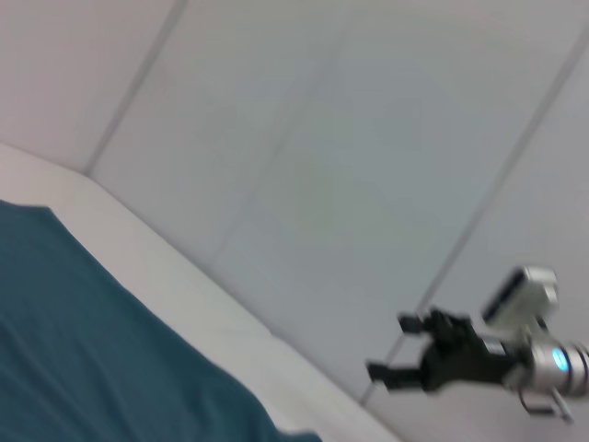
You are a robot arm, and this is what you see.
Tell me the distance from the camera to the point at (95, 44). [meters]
About 1.117 m
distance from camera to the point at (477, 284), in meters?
About 0.887 m
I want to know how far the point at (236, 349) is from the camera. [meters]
About 0.781 m
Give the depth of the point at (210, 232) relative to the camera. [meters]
About 1.115 m
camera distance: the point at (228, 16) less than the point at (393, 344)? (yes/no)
No
